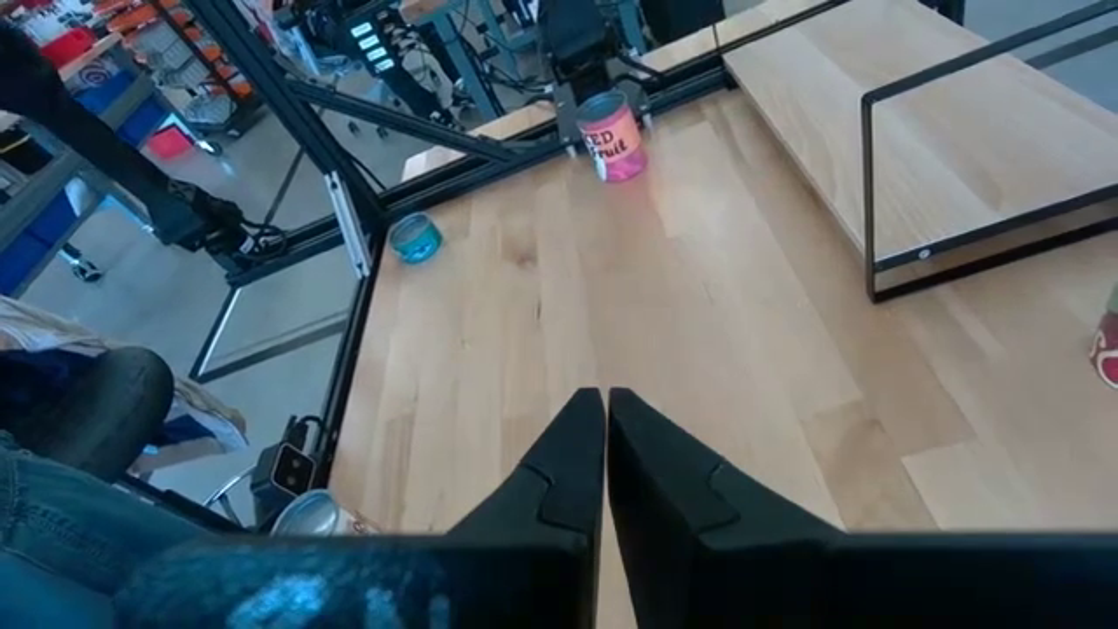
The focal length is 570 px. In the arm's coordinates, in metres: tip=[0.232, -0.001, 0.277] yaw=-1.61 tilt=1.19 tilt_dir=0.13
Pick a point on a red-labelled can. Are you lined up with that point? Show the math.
Red-labelled can: pixel (1104, 348)
Spot straight below the gripper: below the picture
Error right in the picture ~ 0.225 m
Error up in the picture ~ 0.157 m
Picture right, in the arm's axes = (cos(yaw), sin(yaw)) = (cos(-1.61), sin(-1.61)) = (-0.039, -0.999)
Picture up, in the arm's axes = (-sin(yaw), cos(yaw)) = (0.999, -0.039)
Move = error right * picture right + error up * picture up = 0.225 * (-0.039, -0.999) + 0.157 * (0.999, -0.039) = (0.148, -0.231) m
New position = tip + move = (0.232, -0.001) + (0.148, -0.231) = (0.380, -0.232) m
Length of the move = sqrt(0.148**2 + (-0.231)**2) = 0.274 m
Lined up (within 0.02 m)? 0.274 >= 0.02, so no
